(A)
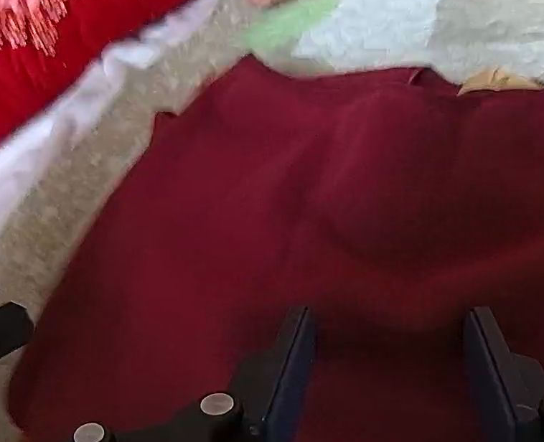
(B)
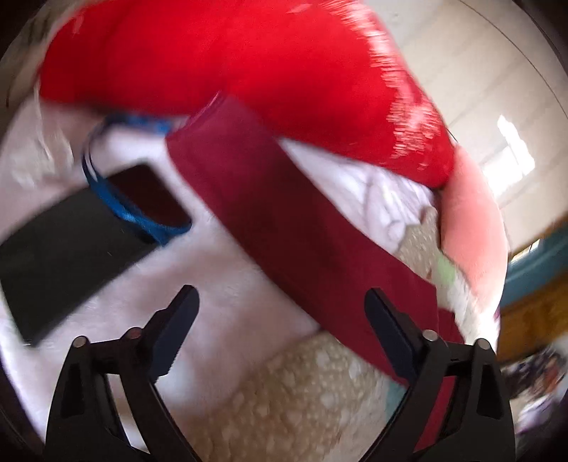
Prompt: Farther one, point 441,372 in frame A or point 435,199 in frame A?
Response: Point 435,199 in frame A.

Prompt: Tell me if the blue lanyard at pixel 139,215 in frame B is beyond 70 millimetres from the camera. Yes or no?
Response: Yes.

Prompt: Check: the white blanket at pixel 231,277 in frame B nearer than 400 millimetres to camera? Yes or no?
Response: Yes.

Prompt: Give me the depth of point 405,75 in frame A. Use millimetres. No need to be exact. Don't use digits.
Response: Two hundred thirty-eight millimetres.

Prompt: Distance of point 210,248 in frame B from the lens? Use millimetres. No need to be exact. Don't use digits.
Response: One hundred fifty-three millimetres.

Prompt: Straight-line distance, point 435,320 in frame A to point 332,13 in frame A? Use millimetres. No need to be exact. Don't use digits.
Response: Two hundred ninety-one millimetres.

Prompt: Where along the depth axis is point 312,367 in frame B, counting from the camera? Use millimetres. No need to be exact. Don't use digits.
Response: One hundred forty-two millimetres.

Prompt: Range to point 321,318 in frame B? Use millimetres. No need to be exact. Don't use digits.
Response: One hundred sixty-seven millimetres.

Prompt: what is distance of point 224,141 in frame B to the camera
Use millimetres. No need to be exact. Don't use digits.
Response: One hundred eighty-two millimetres.

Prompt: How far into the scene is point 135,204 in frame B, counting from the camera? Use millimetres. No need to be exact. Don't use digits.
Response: One hundred twenty-nine millimetres.

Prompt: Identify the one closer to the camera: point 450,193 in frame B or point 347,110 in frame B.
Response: Point 347,110 in frame B.

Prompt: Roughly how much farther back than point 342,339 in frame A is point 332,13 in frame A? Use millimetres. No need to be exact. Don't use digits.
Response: Two hundred one millimetres.

